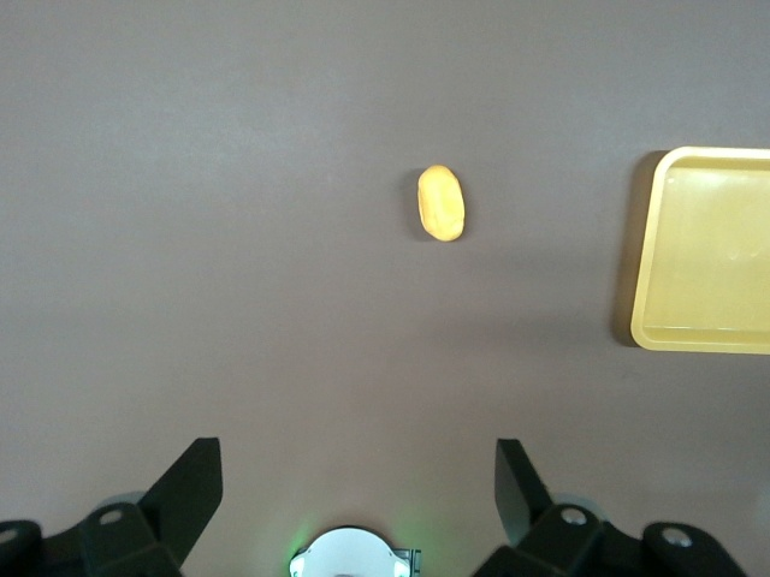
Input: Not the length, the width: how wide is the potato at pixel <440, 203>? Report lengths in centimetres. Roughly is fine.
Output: 6 centimeters.
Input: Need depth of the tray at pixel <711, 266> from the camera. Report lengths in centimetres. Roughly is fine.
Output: 61 centimeters.
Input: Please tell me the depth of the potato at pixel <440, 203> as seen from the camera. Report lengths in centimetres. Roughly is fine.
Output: 54 centimeters.
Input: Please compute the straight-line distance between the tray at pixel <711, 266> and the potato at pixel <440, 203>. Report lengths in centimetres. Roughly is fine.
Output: 38 centimeters.
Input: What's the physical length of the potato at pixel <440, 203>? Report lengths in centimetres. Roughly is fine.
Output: 9 centimeters.
